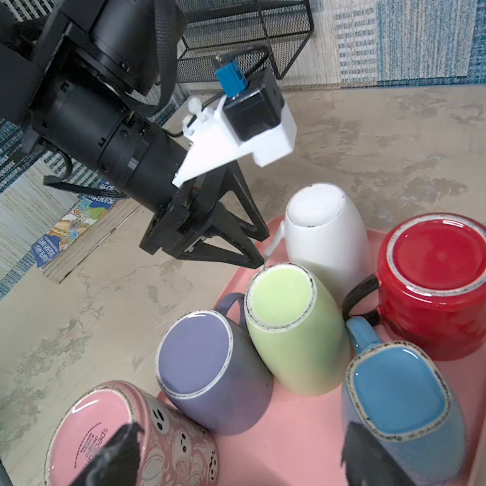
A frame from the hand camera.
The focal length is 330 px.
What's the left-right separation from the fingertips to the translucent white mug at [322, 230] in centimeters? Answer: right 7.1
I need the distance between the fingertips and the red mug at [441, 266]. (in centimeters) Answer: 20.8
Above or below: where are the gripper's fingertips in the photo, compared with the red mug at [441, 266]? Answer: below
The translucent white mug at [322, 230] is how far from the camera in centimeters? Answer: 27.4
